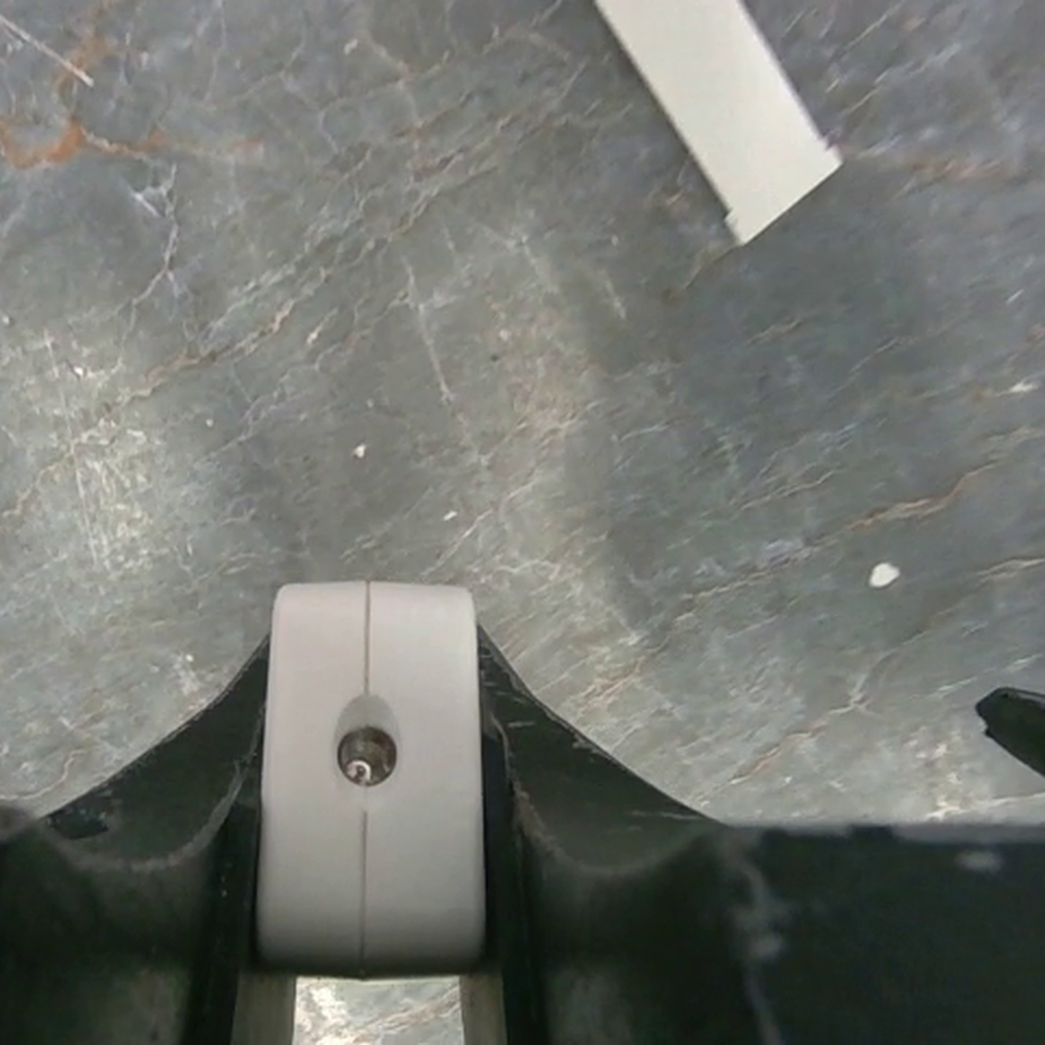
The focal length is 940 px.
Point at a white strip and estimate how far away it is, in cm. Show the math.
Pixel: (695, 44)
Edge pixels: (671, 121), (776, 59)
Size in pixels = sqrt((776 - 671)^2 + (121 - 59)^2) = 122 px
Actual size ≈ 2.5 cm
Depth = focal length * actual size / size in pixels = 940 * 2.5 / 122 = 19.3 cm
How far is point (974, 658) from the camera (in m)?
0.245
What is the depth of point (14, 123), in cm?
18.5
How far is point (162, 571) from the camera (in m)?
0.214
